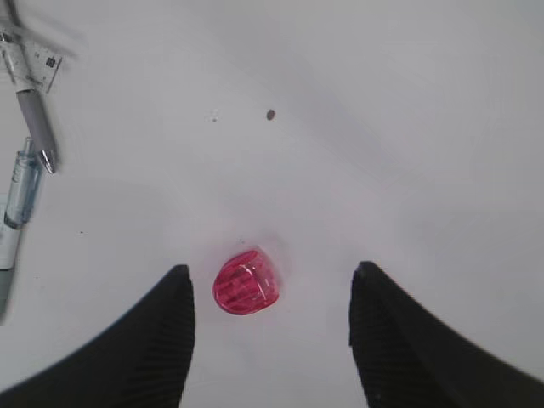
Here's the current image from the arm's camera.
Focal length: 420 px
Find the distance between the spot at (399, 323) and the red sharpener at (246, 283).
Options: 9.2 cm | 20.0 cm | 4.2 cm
20.0 cm
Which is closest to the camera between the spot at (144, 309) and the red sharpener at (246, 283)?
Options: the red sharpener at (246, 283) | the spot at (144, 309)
the spot at (144, 309)
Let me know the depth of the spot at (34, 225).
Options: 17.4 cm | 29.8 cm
29.8 cm
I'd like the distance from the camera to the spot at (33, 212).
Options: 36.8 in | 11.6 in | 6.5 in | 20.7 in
11.6 in
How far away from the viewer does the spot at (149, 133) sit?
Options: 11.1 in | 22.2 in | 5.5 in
11.1 in
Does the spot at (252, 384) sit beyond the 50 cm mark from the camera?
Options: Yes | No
No
